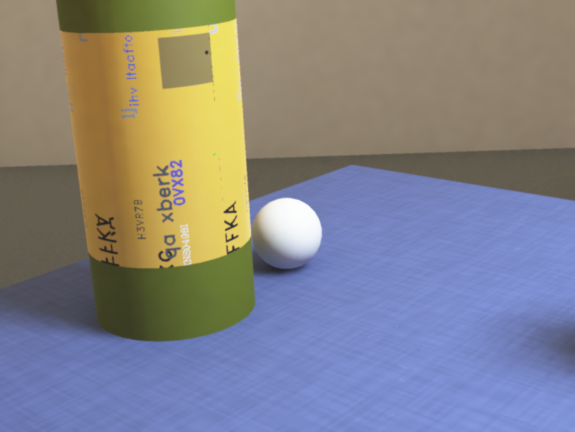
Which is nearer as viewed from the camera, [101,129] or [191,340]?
[101,129]

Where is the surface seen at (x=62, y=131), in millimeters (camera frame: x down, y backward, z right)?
(-373, -3846, -992)

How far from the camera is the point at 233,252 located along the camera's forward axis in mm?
449

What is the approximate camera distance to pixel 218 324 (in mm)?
451

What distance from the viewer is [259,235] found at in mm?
516

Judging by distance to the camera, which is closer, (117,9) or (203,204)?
(117,9)

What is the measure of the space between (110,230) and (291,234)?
0.12 m

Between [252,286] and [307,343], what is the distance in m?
0.06

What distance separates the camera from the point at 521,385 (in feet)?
1.26

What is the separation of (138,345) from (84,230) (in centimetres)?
259.9

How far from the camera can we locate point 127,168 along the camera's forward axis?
0.42 m

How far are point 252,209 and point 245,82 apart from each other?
10.250ft

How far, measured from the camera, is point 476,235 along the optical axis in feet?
1.88

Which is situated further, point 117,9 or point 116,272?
point 116,272

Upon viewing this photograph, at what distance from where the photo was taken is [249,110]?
12.329 ft

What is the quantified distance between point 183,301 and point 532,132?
3.46m

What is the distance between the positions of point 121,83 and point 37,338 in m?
0.15

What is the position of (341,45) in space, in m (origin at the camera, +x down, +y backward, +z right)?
(-0.714, -3.645, 0.224)

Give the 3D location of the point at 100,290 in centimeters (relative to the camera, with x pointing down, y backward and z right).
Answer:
(3.9, -45.3, -9.7)

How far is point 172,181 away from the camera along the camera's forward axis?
1.378 ft

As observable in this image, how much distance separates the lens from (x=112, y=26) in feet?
1.30
